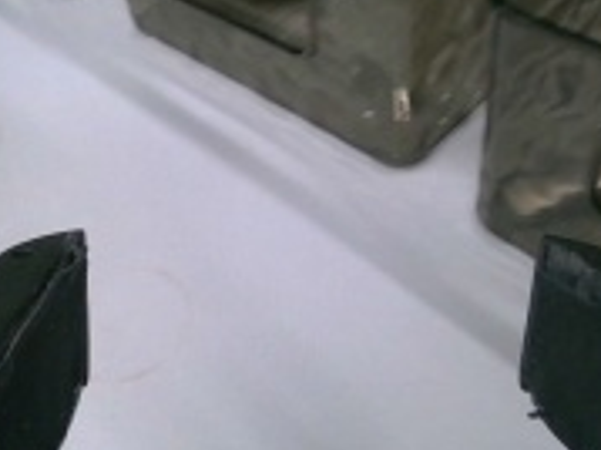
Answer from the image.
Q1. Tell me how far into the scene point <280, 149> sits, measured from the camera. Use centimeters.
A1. ~25.3 cm.

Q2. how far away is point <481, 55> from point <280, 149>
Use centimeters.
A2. ~7.2 cm.

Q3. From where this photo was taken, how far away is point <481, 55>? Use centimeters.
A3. ~23.5 cm.

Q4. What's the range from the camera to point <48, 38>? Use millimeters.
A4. ~314 mm.

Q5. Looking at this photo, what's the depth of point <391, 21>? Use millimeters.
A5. ~197 mm.

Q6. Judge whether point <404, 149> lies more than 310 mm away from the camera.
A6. No.

